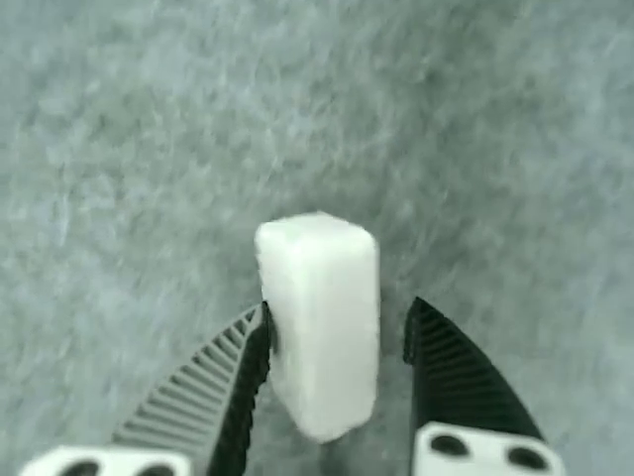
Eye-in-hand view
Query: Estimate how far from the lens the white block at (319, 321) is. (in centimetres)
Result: 10.4 centimetres
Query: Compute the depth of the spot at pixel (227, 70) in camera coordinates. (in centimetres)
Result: 11.5 centimetres
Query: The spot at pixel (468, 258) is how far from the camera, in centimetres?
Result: 13.5 centimetres
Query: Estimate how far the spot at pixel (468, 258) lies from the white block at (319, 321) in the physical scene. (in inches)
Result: 2.2 inches
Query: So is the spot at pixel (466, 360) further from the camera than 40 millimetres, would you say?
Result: yes
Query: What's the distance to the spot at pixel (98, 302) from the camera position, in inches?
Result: 4.6 inches
